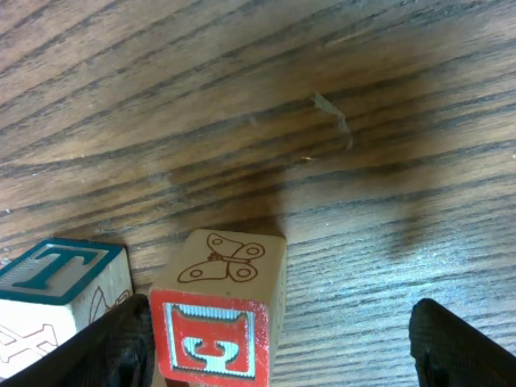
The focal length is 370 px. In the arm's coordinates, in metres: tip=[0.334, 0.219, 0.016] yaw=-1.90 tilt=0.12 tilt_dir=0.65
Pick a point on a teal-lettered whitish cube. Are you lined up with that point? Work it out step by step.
Teal-lettered whitish cube: at (44, 299)
Spot straight below the gripper: (292, 303)
Error right in the picture ≈ -0.065 m
Error up in the picture ≈ 0.002 m
Picture right, in the arm's axes = (cos(yaw), sin(yaw)) = (cos(-1.90), sin(-1.90)) = (-0.323, -0.946)
Picture up, in the arm's axes = (-sin(yaw), cos(yaw)) = (0.946, -0.323)
Move = error right · picture right + error up · picture up = -0.065 · (-0.323, -0.946) + 0.002 · (0.946, -0.323) = (0.023, 0.061) m
Target = tip + move = (0.334, 0.219) + (0.023, 0.061) = (0.357, 0.280) m
Length of the move = √(0.023² + 0.061²) = 0.065 m
Lined up (within 0.02 m)? 0.065 ≥ 0.02, so no
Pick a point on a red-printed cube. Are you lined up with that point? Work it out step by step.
Red-printed cube: at (215, 324)
Spot straight below the gripper: (292, 303)
Error right in the picture ≈ -0.017 m
Error up in the picture ≈ 0.004 m
Picture right, in the arm's axes = (cos(yaw), sin(yaw)) = (cos(-1.90), sin(-1.90)) = (-0.323, -0.946)
Picture up, in the arm's axes = (-sin(yaw), cos(yaw)) = (0.946, -0.323)
Move = error right · picture right + error up · picture up = -0.017 · (-0.323, -0.946) + 0.004 · (0.946, -0.323) = (0.009, 0.015) m
Target = tip + move = (0.334, 0.219) + (0.009, 0.015) = (0.343, 0.234) m
Length of the move = √(0.009² + 0.015²) = 0.017 m
Lined up (within 0.02 m)? 0.017 < 0.02, so yes
